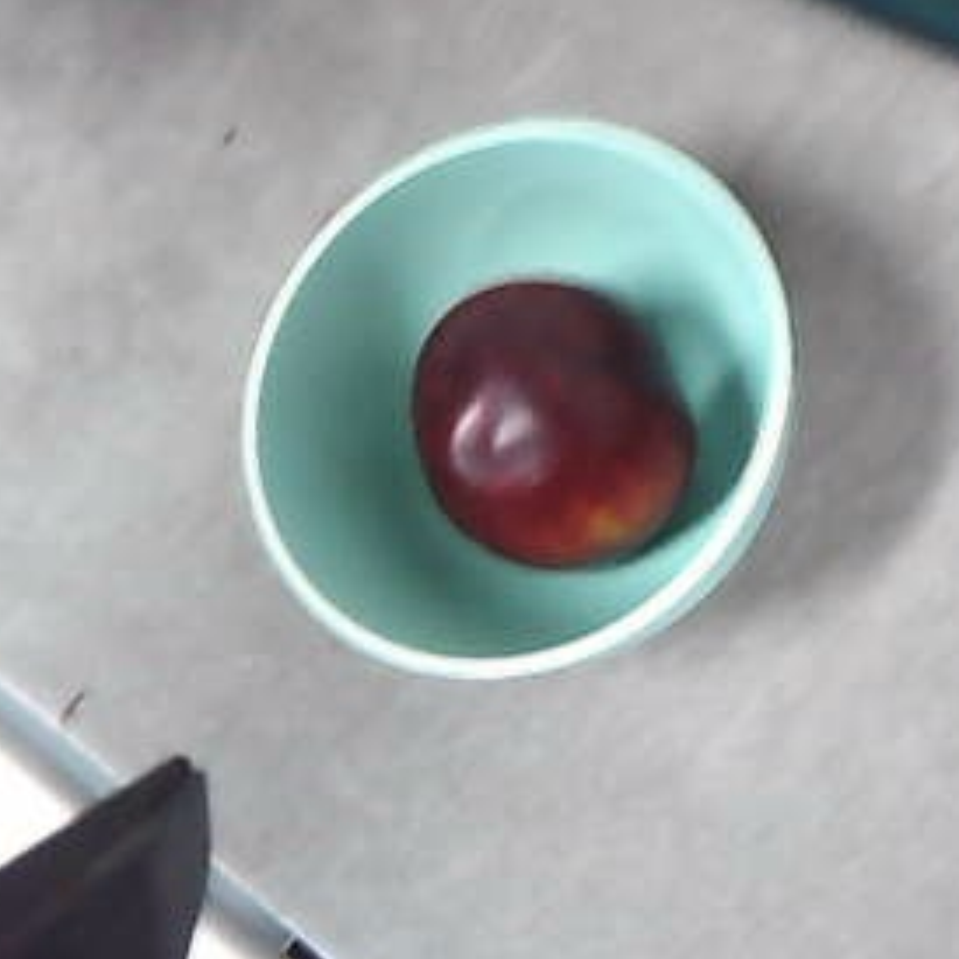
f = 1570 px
Width of the plum please. (in m)
0.051
Estimate depth: the plum. (in m)
0.315
